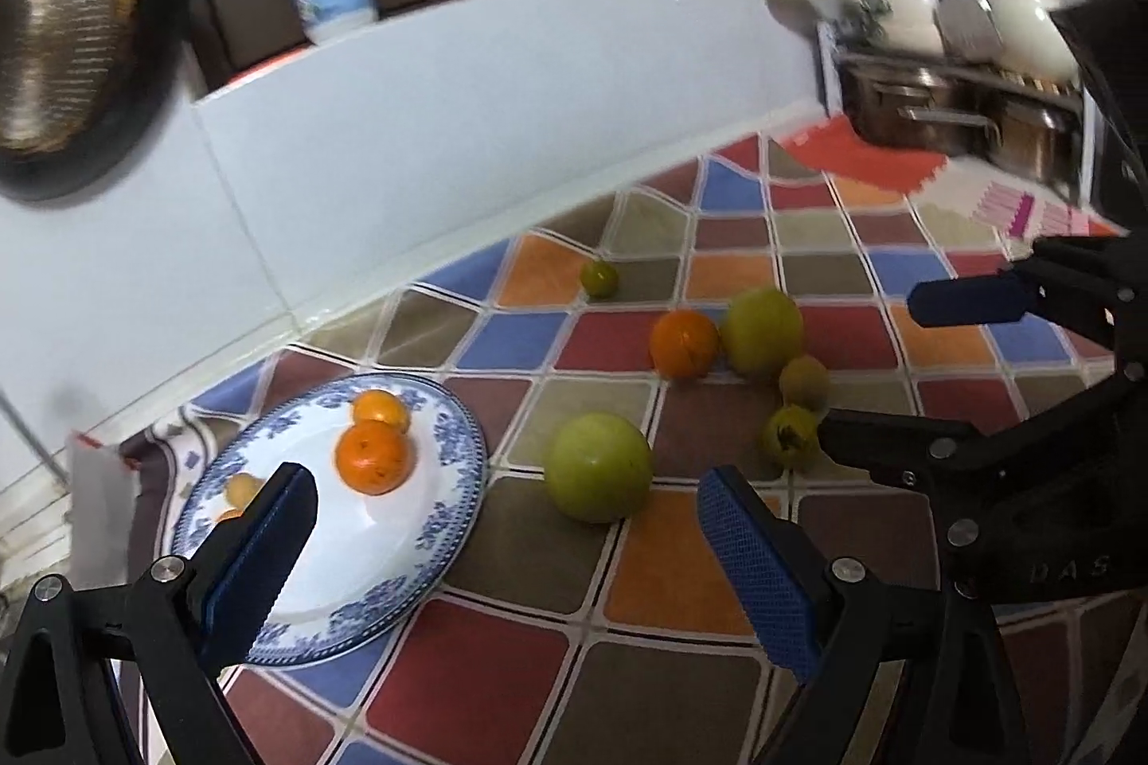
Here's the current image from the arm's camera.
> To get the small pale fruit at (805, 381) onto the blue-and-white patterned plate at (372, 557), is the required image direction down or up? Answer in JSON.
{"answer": "down"}
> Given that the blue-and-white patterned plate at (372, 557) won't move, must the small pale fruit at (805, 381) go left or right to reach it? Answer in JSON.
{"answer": "left"}
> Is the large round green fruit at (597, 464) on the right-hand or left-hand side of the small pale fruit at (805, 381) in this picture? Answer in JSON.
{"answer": "left"}
